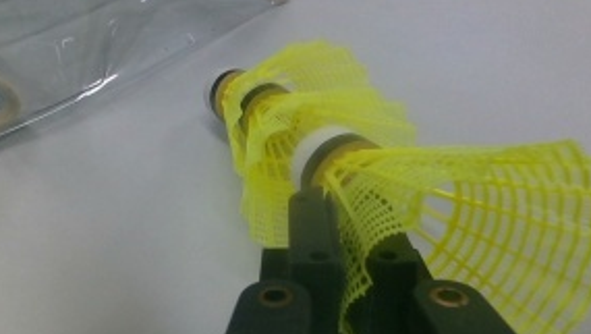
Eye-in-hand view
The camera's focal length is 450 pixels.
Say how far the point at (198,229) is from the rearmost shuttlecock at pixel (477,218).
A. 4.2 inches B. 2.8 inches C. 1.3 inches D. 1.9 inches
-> A. 4.2 inches
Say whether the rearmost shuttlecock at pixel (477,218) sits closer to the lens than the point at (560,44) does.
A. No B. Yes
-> B. Yes
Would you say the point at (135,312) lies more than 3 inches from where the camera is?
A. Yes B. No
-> A. Yes
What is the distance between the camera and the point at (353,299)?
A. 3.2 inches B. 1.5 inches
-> A. 3.2 inches
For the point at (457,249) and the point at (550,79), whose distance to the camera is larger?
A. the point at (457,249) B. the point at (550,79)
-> B. the point at (550,79)
